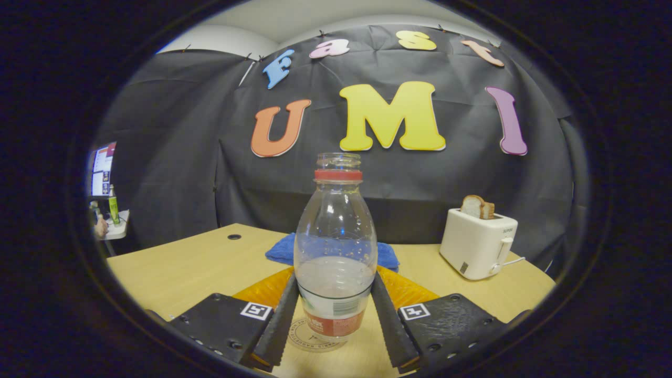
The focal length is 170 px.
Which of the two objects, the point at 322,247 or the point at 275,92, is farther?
the point at 275,92

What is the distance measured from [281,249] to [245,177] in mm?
512

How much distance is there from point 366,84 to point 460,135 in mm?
392

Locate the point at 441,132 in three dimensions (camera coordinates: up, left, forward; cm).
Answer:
(20.8, -31.8, 41.0)

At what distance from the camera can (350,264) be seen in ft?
0.311

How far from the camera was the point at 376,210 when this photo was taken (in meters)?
0.513

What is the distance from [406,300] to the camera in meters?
0.075

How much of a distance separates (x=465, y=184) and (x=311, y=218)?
494 millimetres

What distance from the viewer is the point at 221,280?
24.9 cm

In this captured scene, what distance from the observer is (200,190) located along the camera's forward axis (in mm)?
777

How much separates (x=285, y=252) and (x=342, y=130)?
1.542 ft

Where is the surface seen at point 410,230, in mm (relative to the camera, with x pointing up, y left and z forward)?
(-135, -233, 490)

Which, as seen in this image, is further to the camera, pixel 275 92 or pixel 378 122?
pixel 275 92

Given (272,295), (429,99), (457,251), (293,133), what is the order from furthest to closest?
1. (293,133)
2. (429,99)
3. (457,251)
4. (272,295)

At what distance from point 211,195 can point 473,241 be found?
4.098 feet

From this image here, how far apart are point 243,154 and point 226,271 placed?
683mm

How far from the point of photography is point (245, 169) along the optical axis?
29.27 inches

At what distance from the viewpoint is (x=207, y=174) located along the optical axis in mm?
821

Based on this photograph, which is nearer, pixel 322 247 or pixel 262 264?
pixel 322 247

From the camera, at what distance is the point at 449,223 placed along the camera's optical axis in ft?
1.249

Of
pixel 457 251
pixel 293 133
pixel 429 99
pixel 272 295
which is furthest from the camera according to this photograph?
pixel 293 133

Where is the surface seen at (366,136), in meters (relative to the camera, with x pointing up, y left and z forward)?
(0.209, -0.096, 0.515)

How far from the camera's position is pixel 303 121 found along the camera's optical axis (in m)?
0.620
